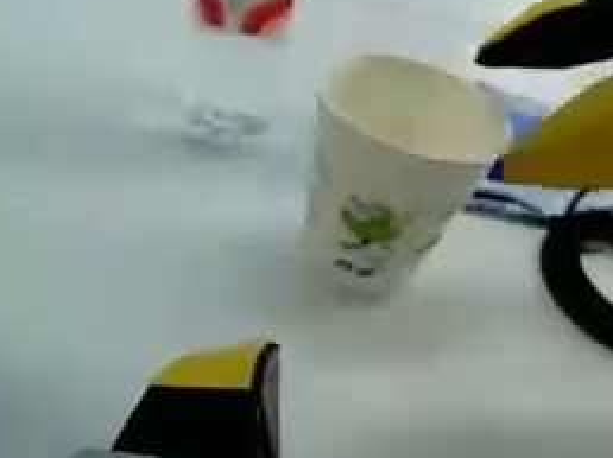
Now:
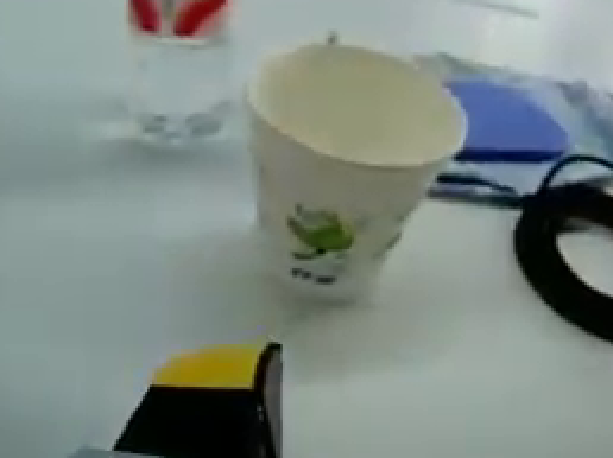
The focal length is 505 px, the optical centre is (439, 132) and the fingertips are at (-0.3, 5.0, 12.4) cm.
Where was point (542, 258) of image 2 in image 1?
[565, 274]
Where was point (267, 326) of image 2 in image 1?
[299, 317]
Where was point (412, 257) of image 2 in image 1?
[443, 262]
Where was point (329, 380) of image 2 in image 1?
[359, 373]
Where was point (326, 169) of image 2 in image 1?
[387, 160]
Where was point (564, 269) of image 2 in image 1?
[585, 285]
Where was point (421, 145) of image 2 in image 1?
[472, 147]
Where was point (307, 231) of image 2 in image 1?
[358, 221]
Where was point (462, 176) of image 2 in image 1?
[494, 194]
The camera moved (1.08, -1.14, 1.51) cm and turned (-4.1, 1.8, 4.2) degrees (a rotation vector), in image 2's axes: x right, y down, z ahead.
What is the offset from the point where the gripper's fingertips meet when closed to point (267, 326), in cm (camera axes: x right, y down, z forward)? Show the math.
In image 1: (299, 317)
Lens distortion: too large to triangulate
Depth by eye ≈ 17.0 cm
Right of the camera ≈ -6.4 cm
Down from the camera ≈ 7.2 cm
Offset = (right, down, depth) - fingertips = (-6.4, 7.2, 17.0) - (-0.3, 5.0, 12.4) = (-6.1, 2.2, 4.6) cm
Between the fingers? no
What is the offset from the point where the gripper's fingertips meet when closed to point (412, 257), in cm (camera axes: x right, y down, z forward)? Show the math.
In image 1: (443, 262)
Lens distortion: small
Corrected for the turn = (443, 262) rotated by (4.1, -1.8, -4.2) degrees = (435, 224)
Shift in y = 224 - 257 = -33 px
Pixels from centre = 224 - 132 = 92 px
Depth = (focal length · move down - pixels from centre · move ahead) / shift = (505 · (-1.14) - 92 · 1.51) / (-33) = (-575.7 - 138.92) / (-33) = -714.62 / (-33) = 21.7 cm
Right of the camera = (x - centre x) · depth / focal length = (412 - 439) · 21.7 / 505 = -1.2 cm
Down from the camera = (y - centre y) · depth / focal length = (257 - 132) · 21.7 / 505 = 5.4 cm
Offset = (right, down, depth) - fingertips = (-1.2, 5.4, 21.7) - (-0.3, 5.0, 12.4) = (-0.9, 0.4, 9.3) cm
Between the fingers? no
